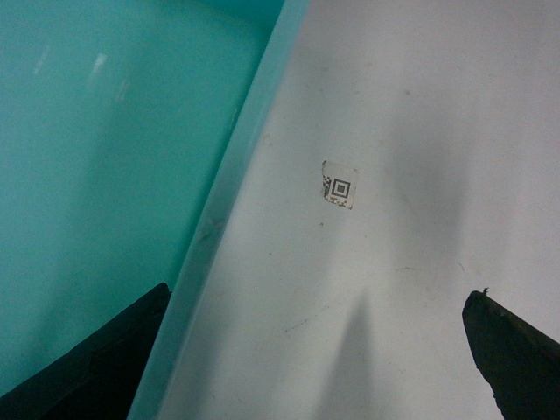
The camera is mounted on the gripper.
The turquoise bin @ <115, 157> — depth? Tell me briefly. The range from the camera to the turquoise bin @ <115, 157> is 147 mm.
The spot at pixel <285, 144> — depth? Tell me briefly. The range from the camera to the spot at pixel <285, 144> is 157 mm.
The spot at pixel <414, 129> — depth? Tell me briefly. The range from the camera to the spot at pixel <414, 129> is 167 mm.
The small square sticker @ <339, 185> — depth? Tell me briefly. The range from the camera to the small square sticker @ <339, 185> is 157 mm.
